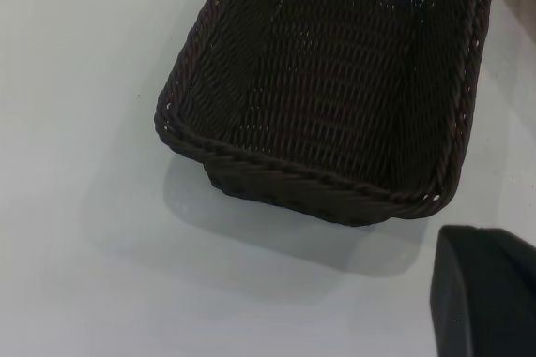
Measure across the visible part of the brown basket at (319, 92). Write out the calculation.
Physical size ≈ 20.4 cm
Edges: (191, 30), (476, 78)
Size in the image = √((476 − 191)² + (78 − 30)²) = 289 px
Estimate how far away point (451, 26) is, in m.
0.460
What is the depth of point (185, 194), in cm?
47.0
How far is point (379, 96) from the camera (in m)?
0.503
